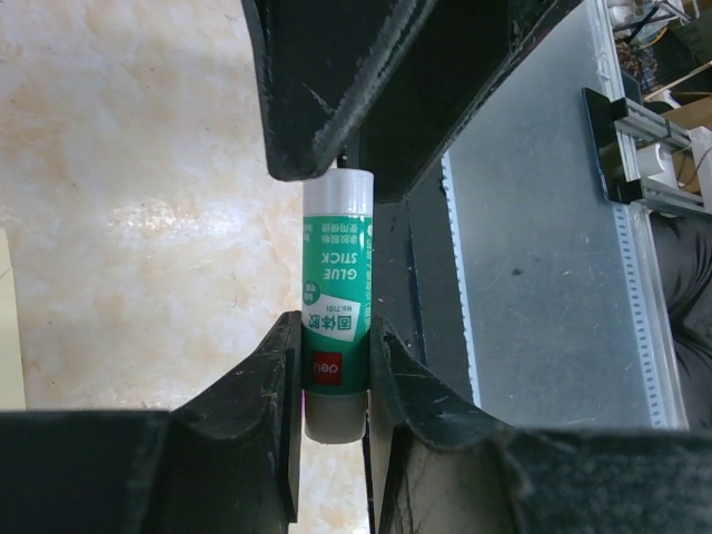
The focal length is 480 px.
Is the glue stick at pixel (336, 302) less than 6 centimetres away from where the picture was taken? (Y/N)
N.
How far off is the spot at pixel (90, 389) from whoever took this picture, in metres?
0.242 metres.
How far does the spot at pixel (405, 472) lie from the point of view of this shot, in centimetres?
7.6 centimetres.
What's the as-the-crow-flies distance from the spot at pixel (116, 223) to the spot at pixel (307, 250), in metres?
0.185 metres.
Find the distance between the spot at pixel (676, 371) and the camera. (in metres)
0.701 metres.
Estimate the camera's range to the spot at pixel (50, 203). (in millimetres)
246 millimetres.
